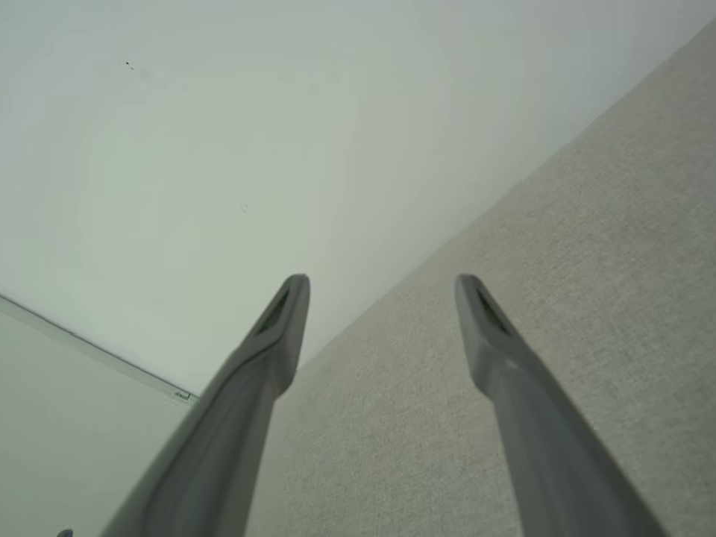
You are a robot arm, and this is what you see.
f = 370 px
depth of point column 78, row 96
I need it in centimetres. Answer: about 62.4 centimetres
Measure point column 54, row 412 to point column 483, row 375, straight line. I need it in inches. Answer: about 45.4 inches
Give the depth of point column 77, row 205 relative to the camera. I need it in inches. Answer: about 29.6 inches
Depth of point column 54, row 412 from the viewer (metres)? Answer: about 0.884 metres
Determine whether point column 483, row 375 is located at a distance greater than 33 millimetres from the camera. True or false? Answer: true
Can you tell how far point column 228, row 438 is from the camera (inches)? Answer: about 2.5 inches
